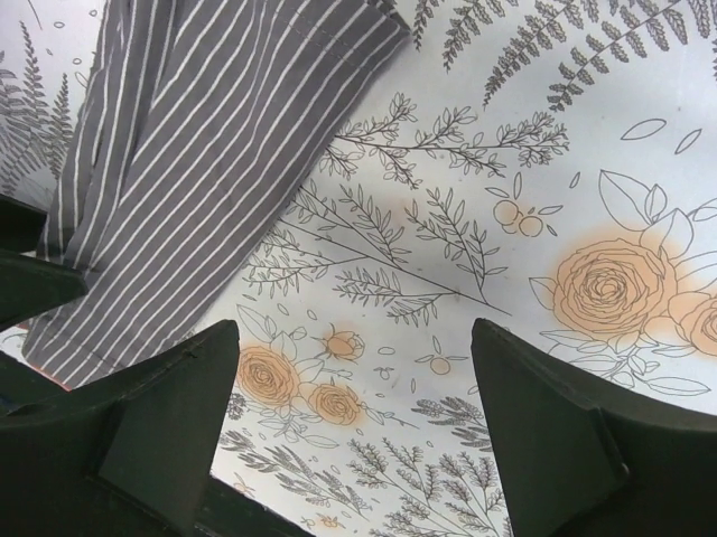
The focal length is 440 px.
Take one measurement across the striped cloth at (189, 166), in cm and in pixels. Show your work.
Physical span ≈ 9.5 cm
Edges: (87, 93), (270, 224)
Span in pixels = √((270 − 87)² + (224 − 93)²) = 225 px
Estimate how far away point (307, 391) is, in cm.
23.5
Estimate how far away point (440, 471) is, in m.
0.227
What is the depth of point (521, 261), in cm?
17.0
